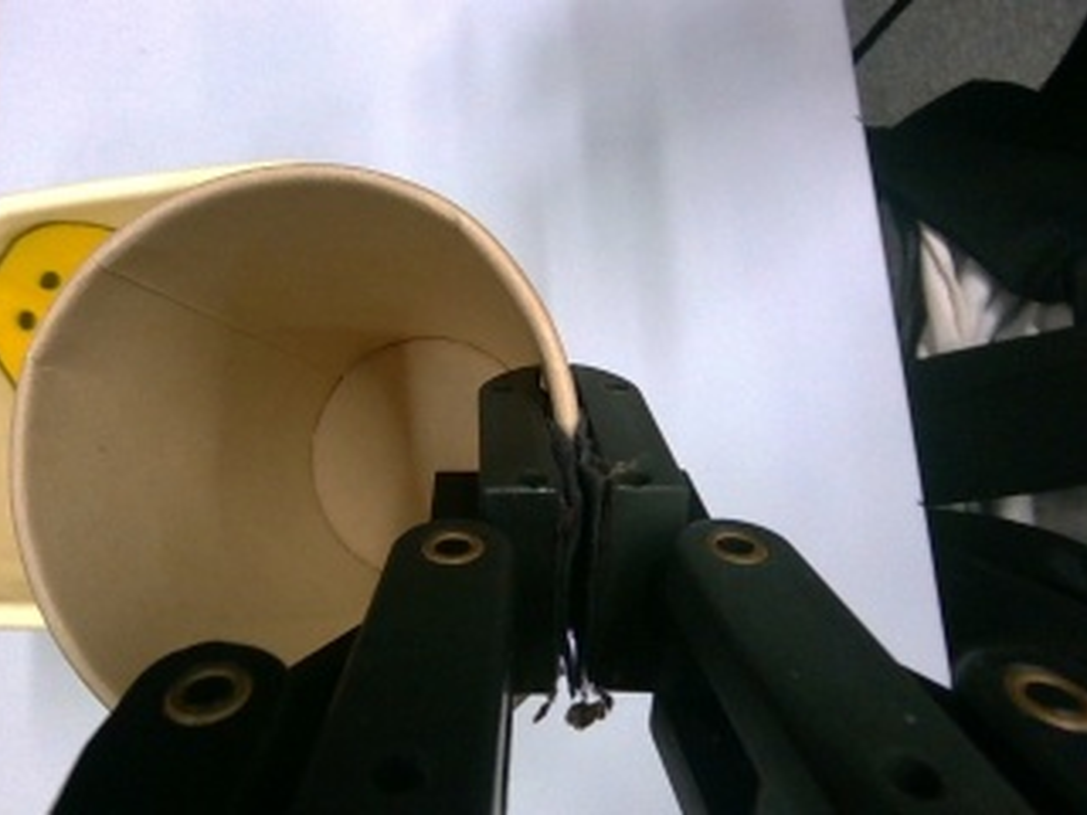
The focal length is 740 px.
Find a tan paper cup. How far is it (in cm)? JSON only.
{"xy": [273, 341], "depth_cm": 17.6}
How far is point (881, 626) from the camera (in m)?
0.350
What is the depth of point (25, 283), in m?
0.294
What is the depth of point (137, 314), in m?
0.135
